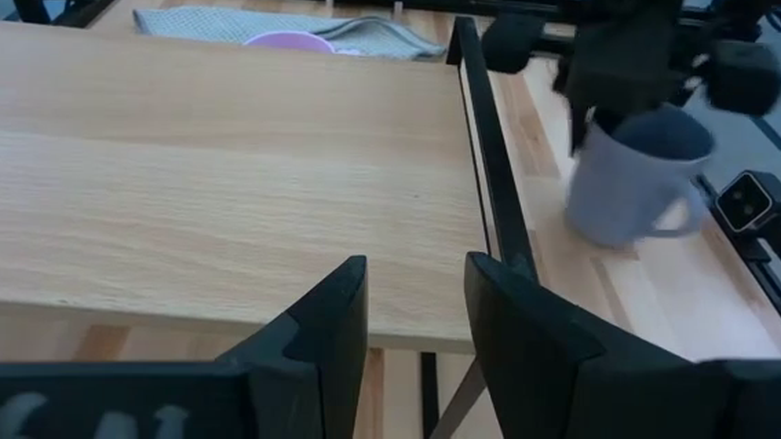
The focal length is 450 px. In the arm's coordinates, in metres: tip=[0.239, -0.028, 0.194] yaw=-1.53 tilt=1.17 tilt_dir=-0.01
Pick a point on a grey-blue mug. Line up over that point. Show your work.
Grey-blue mug: pixel (631, 174)
Going straight down, the gripper lands at: (385, 382)
Gap right in the image ≈ 0.200 m
Gap up in the image ≈ 0.193 m
Image right, in the arm's axes = (cos(yaw), sin(yaw)) = (cos(-1.53), sin(-1.53)) = (0.041, -0.999)
Image up, in the arm's axes = (-sin(yaw), cos(yaw)) = (0.999, 0.041)
Move = gap right × image right + gap up × image up = 0.200 × (0.041, -0.999) + 0.193 × (0.999, 0.041) = (0.201, -0.192) m
Target = tip + move = (0.239, -0.028) + (0.201, -0.192) = (0.440, -0.220) m
Length of the move = √(0.201² + (-0.192)²) = 0.278 m
Lined up to begin with (within 0.02 m)? 0.278 ≥ 0.02, so no
